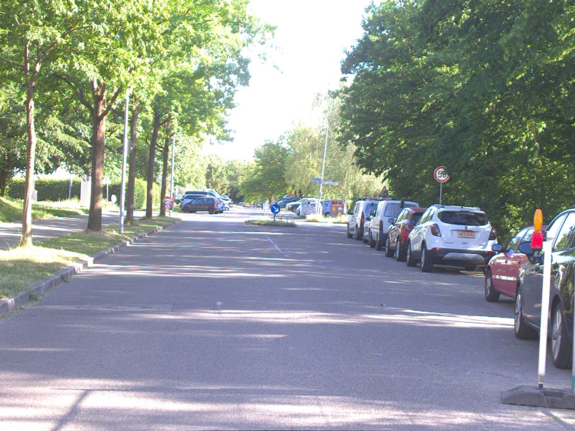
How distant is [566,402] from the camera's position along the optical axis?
9.48m

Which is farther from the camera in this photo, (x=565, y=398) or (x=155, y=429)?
(x=565, y=398)

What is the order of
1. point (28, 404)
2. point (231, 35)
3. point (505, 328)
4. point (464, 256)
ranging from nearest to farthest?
point (28, 404)
point (505, 328)
point (464, 256)
point (231, 35)

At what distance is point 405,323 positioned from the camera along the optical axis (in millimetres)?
15939

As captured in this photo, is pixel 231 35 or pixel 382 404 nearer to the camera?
pixel 382 404

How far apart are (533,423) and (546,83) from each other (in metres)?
21.8

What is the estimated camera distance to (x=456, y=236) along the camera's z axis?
29218mm

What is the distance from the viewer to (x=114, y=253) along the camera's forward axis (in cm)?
3056

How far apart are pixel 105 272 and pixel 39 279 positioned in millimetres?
5058

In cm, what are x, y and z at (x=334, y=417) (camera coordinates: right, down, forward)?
(33, 142, 874)

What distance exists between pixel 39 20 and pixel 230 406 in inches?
685

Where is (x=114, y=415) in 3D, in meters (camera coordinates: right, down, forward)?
(-1.25, 1.43, 8.88)

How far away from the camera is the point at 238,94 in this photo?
64896 millimetres

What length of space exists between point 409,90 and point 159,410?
4147 centimetres

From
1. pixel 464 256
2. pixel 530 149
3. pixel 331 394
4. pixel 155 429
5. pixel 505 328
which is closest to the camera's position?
pixel 155 429

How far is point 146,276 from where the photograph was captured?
77.9 feet

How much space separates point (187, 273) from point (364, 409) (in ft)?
52.7

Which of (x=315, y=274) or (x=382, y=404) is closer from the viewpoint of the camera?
(x=382, y=404)

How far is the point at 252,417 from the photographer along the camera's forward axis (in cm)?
879

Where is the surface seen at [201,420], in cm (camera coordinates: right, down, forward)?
(-60, 143, 868)

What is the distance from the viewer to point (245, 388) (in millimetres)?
10109

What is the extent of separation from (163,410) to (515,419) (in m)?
2.58

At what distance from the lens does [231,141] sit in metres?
76.7
